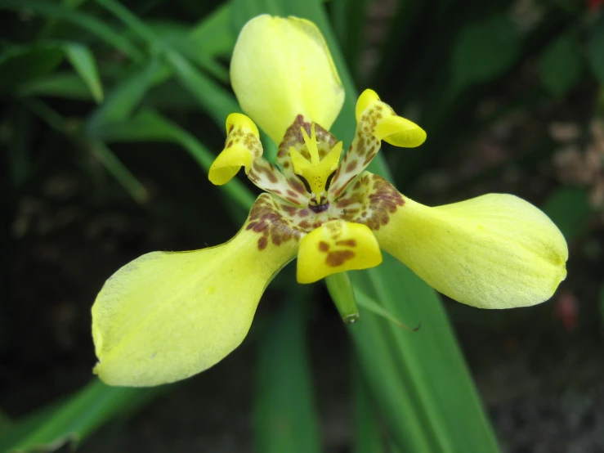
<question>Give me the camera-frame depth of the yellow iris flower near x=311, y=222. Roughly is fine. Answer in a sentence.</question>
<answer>The z-distance from the camera to the yellow iris flower near x=311, y=222 is 6 in.</answer>
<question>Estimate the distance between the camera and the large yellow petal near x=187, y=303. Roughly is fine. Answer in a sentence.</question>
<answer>The photo places the large yellow petal near x=187, y=303 at a depth of 6 in.</answer>
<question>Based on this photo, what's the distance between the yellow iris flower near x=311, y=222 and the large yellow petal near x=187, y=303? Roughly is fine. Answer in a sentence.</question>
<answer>distance from the yellow iris flower near x=311, y=222 to the large yellow petal near x=187, y=303 is roughly 1 in</answer>
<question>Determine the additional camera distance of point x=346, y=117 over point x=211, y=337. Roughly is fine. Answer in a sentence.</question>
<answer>The extra depth of point x=346, y=117 over point x=211, y=337 is 2 in.</answer>
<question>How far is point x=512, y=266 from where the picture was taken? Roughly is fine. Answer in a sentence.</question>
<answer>Point x=512, y=266 sits 6 in from the camera.</answer>
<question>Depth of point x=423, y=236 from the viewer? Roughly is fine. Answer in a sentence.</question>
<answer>Point x=423, y=236 lies at roughly 6 in from the camera.</answer>
